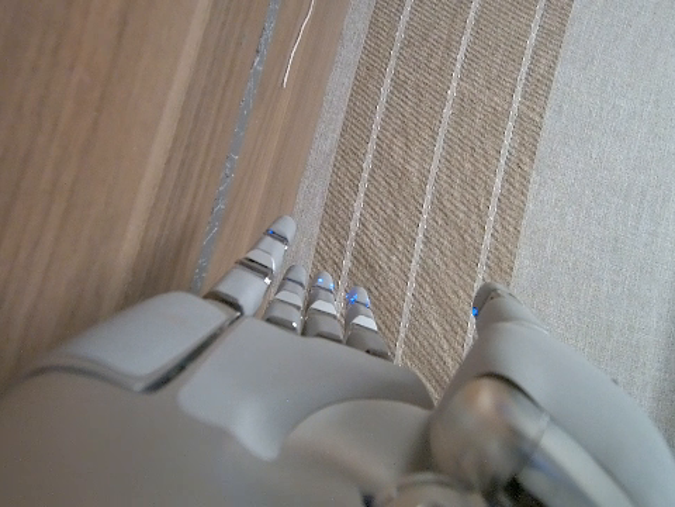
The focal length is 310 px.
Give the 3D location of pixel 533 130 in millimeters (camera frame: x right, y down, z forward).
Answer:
(315, -182, 490)

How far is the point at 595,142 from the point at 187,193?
1.984 feet

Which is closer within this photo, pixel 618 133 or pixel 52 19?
pixel 52 19

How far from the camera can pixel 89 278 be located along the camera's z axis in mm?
136

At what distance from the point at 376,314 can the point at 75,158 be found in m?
0.399

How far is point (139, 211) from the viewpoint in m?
0.156

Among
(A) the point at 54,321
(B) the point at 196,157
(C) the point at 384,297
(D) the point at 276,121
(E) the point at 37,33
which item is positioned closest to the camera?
(E) the point at 37,33

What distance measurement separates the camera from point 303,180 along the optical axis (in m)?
0.475

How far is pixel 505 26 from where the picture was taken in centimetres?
50.9

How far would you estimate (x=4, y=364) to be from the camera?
109 mm

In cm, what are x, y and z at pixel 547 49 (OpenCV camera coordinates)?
(34.4, -30.6, 50.1)

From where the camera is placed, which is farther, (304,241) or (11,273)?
(304,241)

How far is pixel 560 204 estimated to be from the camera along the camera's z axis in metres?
0.483

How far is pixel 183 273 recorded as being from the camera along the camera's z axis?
8.54 inches

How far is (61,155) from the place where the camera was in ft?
0.359

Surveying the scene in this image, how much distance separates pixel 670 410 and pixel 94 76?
29.88 inches

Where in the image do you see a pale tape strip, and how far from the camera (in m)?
(238, 134), 0.241 m

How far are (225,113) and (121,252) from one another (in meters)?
0.111
